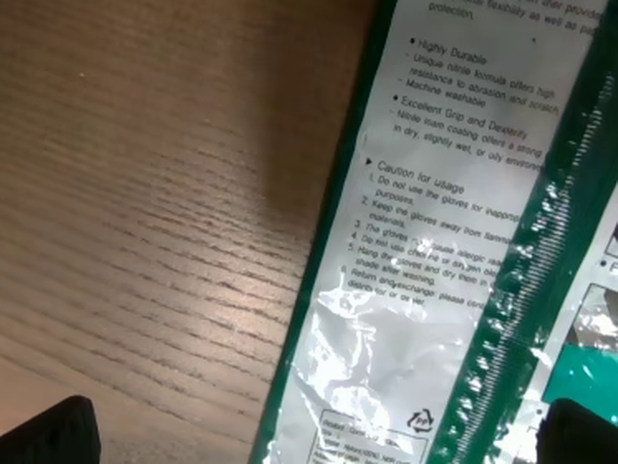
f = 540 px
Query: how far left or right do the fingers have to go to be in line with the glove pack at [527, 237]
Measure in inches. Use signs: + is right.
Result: +2.3
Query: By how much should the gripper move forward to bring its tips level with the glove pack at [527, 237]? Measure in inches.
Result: 2.4
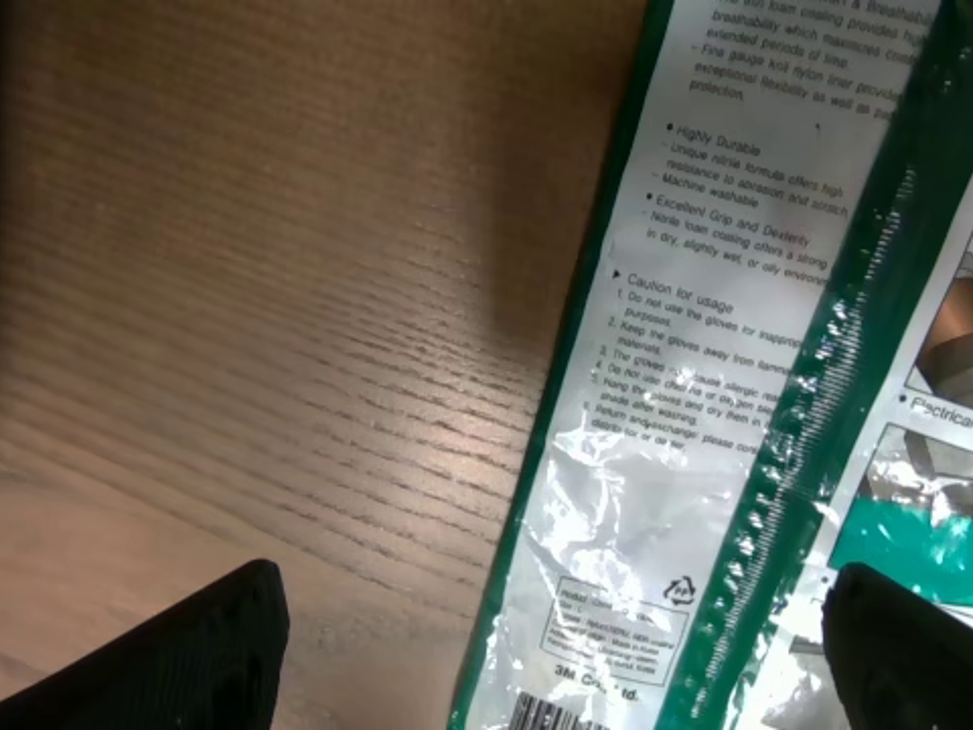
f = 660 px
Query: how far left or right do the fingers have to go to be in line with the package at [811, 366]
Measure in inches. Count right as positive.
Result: +2.3
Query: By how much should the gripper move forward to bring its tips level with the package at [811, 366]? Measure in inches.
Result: 2.5
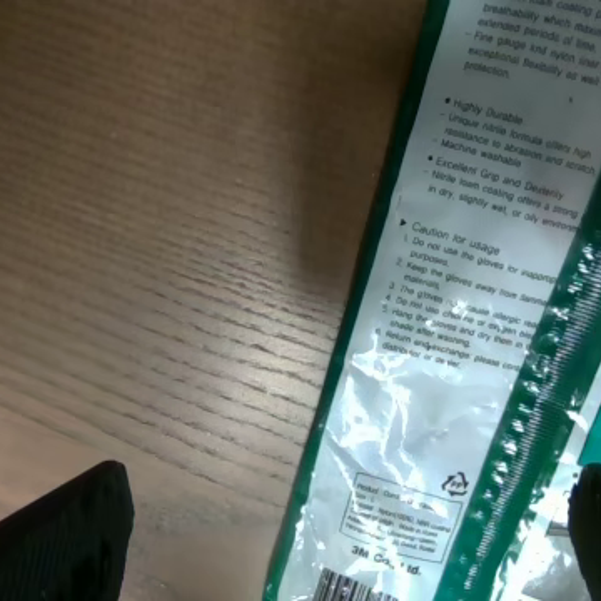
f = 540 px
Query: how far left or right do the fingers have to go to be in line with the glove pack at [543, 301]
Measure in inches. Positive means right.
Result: +2.2
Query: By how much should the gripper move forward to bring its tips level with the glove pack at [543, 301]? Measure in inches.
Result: 2.6
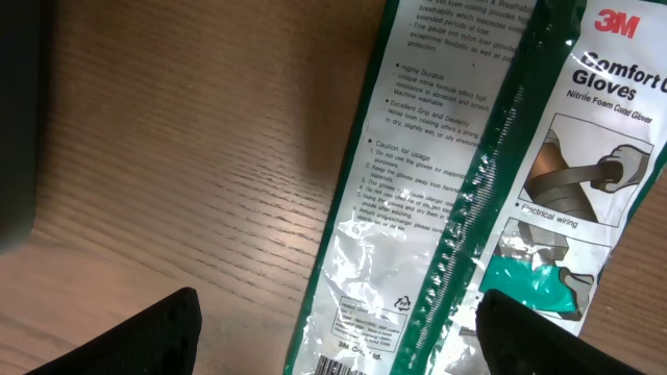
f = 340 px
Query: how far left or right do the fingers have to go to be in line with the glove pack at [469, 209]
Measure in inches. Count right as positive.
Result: +2.4
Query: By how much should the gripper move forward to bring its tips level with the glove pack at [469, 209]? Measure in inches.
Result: 2.4
